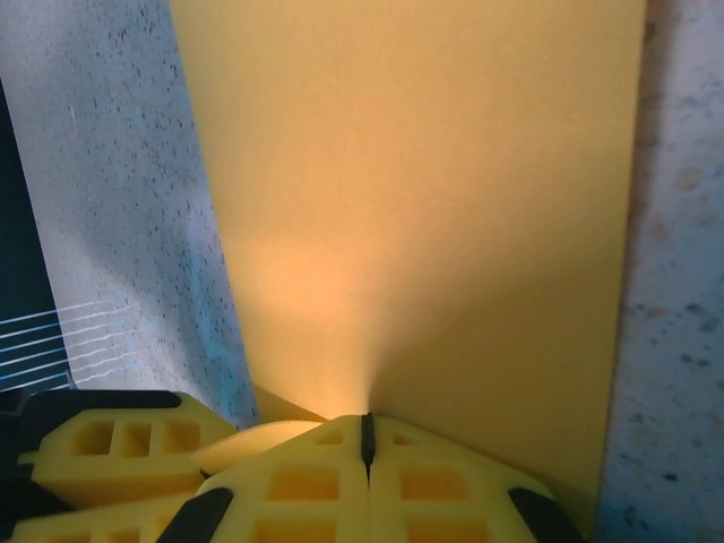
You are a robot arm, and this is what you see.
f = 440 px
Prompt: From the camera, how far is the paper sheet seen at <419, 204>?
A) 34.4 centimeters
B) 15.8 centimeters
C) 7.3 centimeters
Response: C)

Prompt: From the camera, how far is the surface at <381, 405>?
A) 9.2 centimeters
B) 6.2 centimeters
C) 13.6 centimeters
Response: A)

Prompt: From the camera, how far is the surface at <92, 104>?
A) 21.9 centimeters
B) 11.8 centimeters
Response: A)

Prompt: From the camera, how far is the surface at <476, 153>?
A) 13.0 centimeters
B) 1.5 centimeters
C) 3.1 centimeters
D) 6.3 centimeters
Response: D)

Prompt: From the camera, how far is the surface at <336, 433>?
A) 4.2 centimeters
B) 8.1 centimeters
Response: B)

